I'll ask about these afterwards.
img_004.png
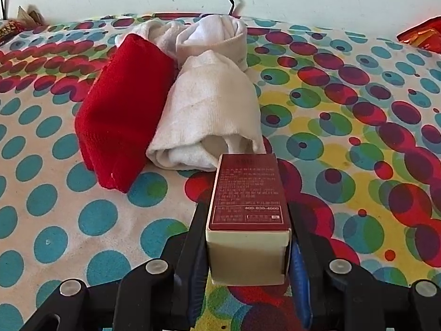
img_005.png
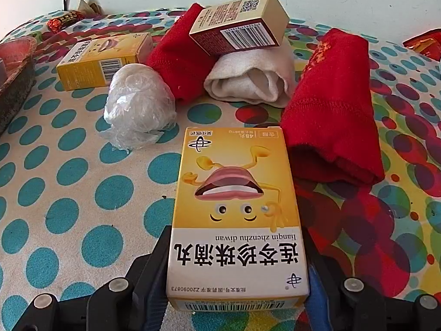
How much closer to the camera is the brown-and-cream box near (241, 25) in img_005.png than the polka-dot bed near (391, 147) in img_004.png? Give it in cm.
3.8

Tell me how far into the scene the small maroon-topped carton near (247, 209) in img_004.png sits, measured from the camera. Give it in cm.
10.2

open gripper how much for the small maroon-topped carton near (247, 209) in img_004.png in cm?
2.9

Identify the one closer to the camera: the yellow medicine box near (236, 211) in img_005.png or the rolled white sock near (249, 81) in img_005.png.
yellow medicine box

